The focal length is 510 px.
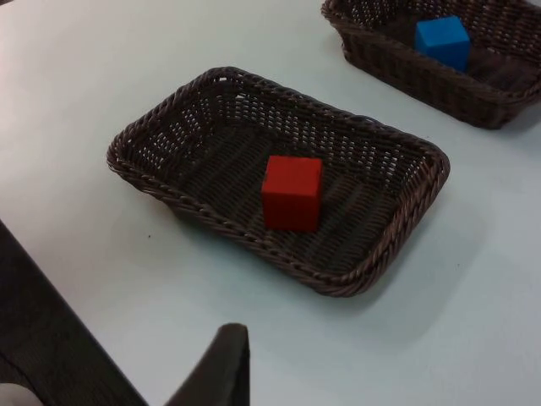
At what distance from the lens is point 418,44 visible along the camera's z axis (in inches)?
24.24

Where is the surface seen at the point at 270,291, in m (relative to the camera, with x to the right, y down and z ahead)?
(0.001, 0.066, 0.455)

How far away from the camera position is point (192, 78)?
68.1 cm

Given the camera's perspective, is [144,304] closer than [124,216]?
Yes

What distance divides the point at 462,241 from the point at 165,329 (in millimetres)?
282

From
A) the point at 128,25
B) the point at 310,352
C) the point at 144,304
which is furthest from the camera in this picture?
the point at 128,25

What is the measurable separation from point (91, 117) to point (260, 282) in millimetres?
325

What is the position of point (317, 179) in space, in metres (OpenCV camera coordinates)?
(0.043, -0.034, 0.461)

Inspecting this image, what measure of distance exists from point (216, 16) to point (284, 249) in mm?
470

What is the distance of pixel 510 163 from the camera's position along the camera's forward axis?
1.804 feet

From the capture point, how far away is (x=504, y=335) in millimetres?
418

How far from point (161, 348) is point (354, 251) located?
0.19 m

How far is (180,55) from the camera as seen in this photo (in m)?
0.72

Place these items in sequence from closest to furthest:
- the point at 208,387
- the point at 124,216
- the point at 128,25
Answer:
1. the point at 208,387
2. the point at 124,216
3. the point at 128,25

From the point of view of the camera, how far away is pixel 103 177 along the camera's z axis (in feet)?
1.85

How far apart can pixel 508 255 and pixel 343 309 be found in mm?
163

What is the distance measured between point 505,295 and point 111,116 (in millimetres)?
479

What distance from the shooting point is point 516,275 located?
456 mm

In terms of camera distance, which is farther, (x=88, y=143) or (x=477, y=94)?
(x=88, y=143)

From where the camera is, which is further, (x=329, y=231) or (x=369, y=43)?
(x=369, y=43)

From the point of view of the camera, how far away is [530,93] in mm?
523

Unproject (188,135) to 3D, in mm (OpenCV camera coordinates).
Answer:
(-89, -90, 567)

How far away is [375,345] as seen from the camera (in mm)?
416
